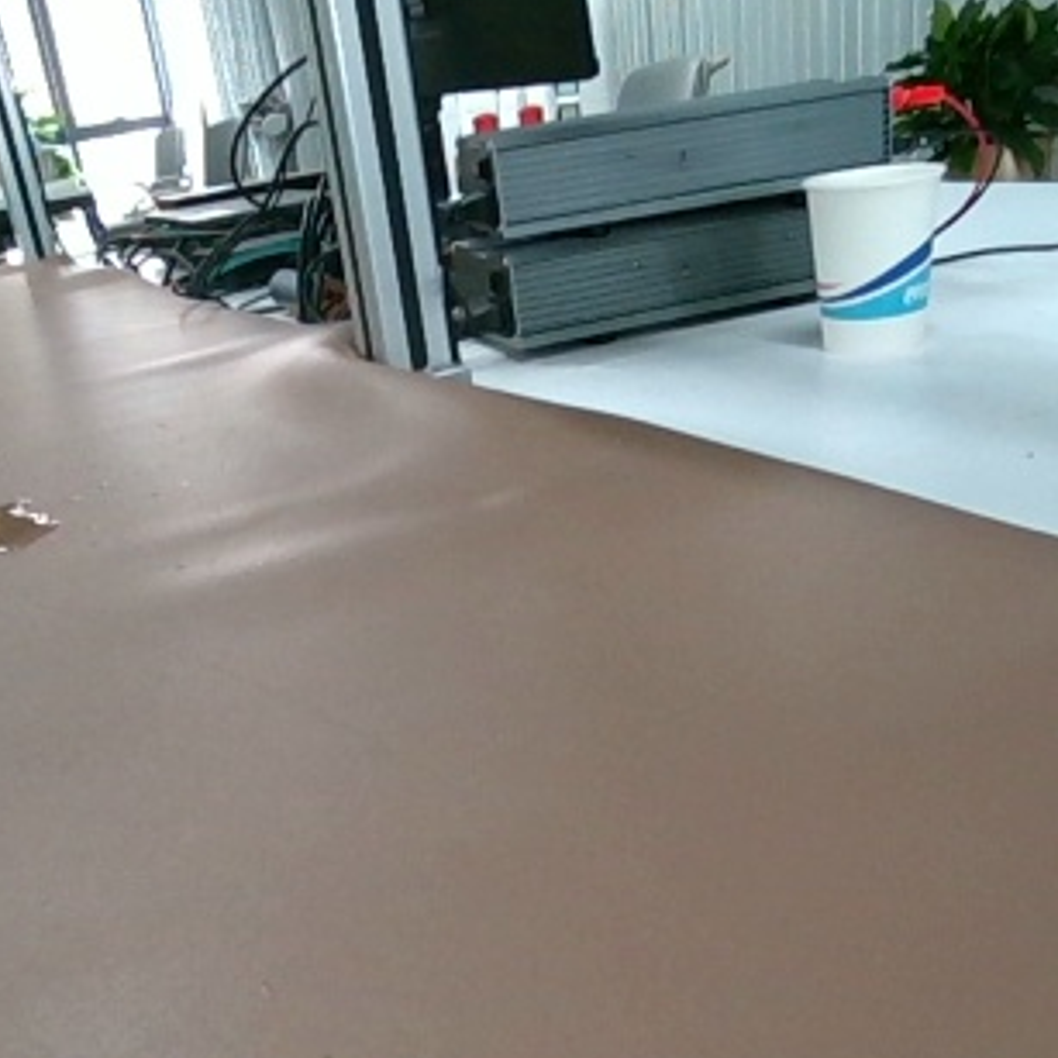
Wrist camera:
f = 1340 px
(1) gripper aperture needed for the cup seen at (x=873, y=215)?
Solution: 5.5 centimeters
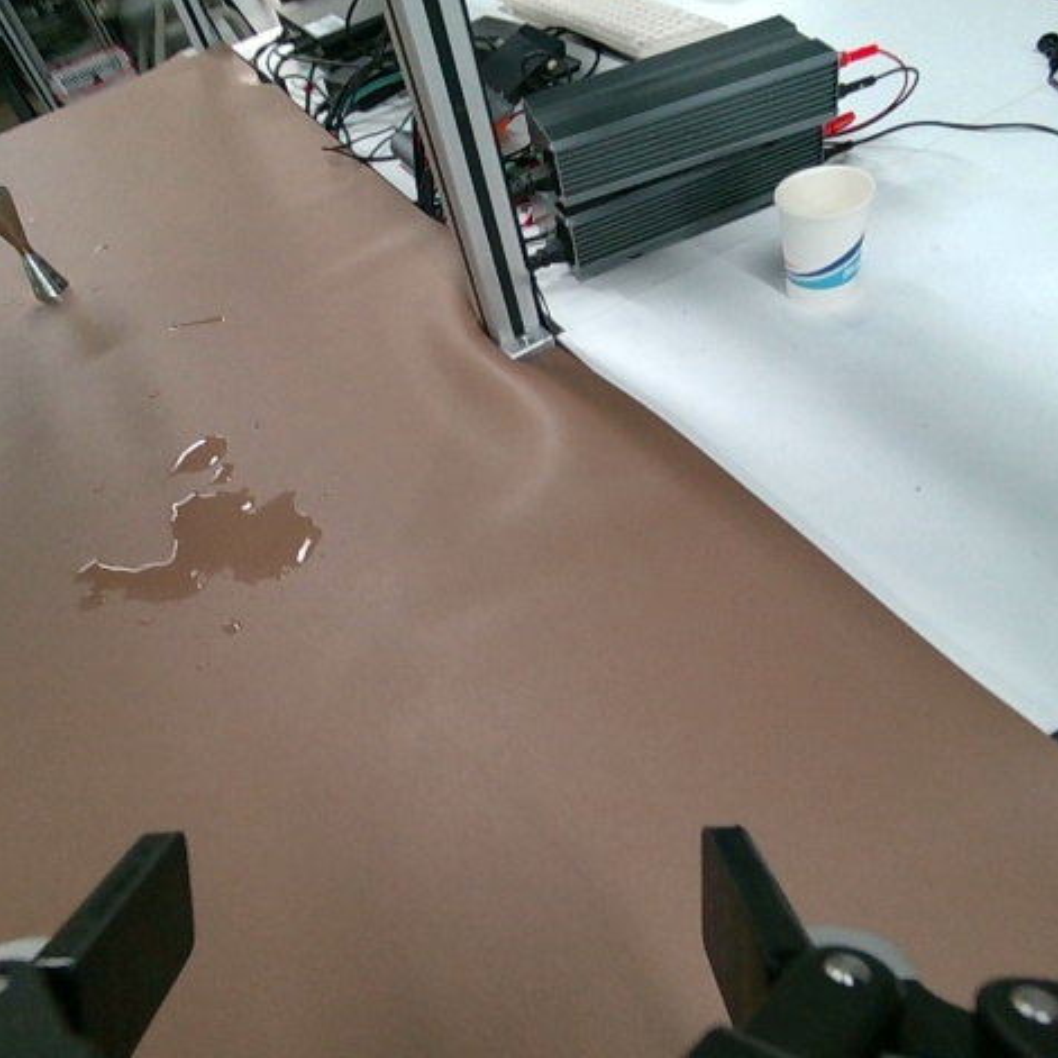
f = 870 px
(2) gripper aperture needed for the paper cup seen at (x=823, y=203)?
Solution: 5.6 centimeters
